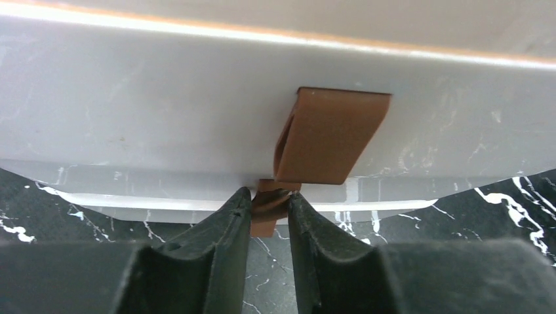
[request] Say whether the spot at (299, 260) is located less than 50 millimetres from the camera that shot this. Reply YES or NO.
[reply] NO
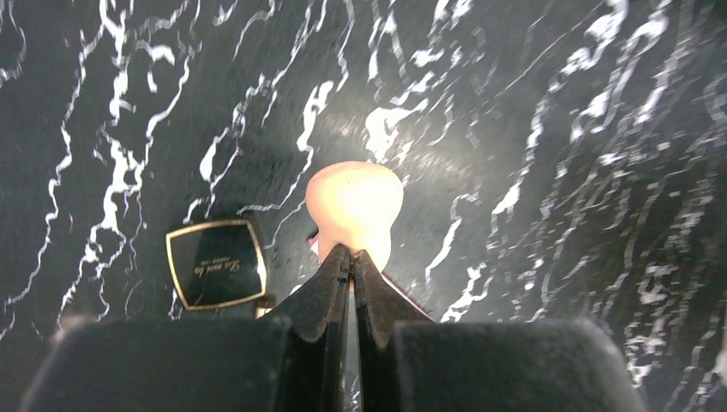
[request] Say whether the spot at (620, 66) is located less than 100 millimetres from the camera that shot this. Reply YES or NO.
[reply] NO
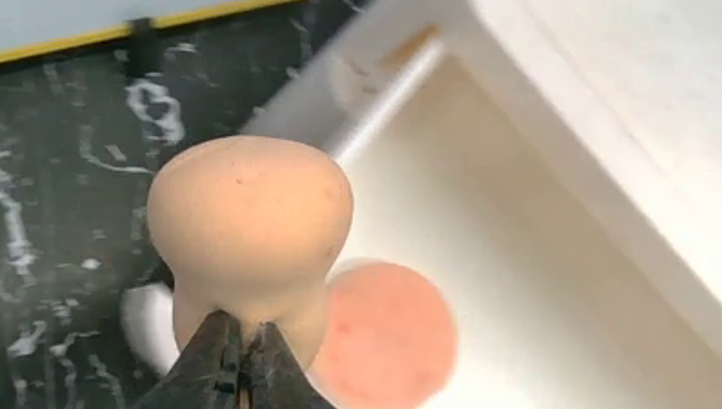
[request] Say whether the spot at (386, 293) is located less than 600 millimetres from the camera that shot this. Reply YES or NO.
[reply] YES
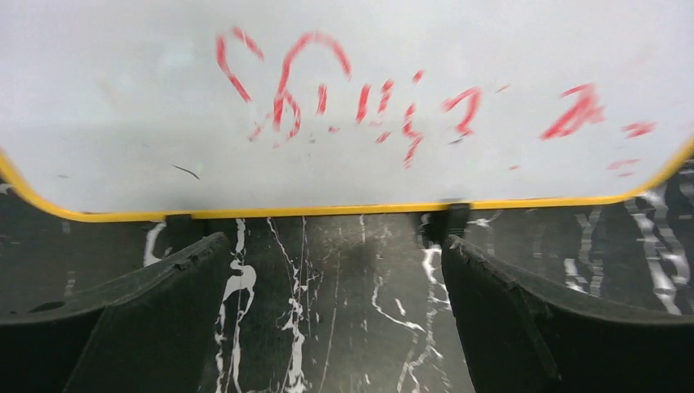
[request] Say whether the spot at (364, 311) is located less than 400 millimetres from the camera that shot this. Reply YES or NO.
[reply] YES
